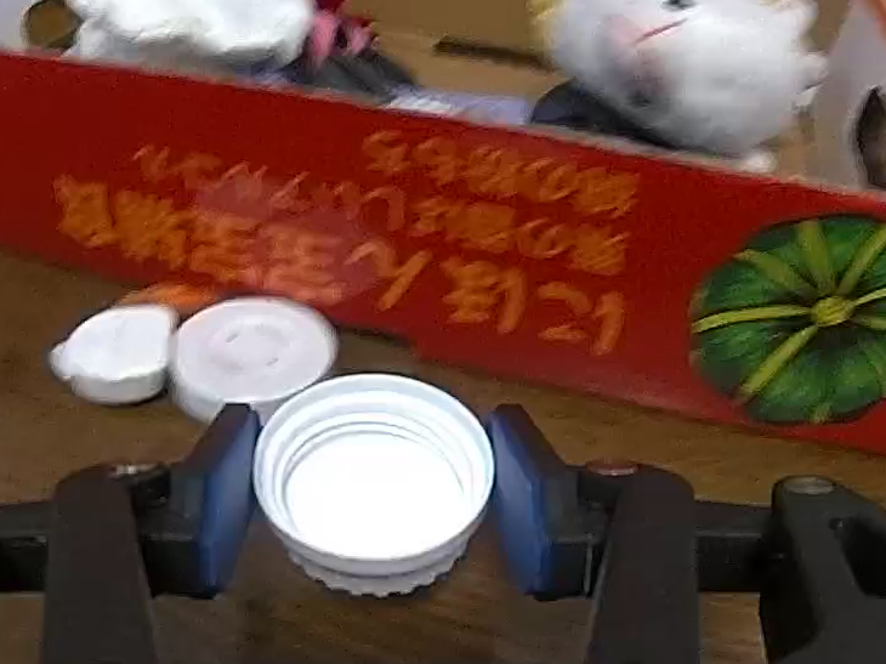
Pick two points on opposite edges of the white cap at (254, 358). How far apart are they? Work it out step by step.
True size ≈ 3.9 cm
Edge pixels: (173, 362), (336, 355)
Size in the image = √((336 - 173)² + (362 - 355)²) = 163 px
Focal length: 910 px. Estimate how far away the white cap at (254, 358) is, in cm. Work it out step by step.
Depth = focal length × true size / size in the image = 910 × 3.9 / 163 = 21.8 cm
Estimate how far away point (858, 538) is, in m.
0.078
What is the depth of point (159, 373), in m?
0.204
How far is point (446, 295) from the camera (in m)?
0.212
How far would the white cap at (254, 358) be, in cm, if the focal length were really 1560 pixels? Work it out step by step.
Depth = focal length × true size / size in the image = 1560 × 3.9 / 163 = 37.3 cm
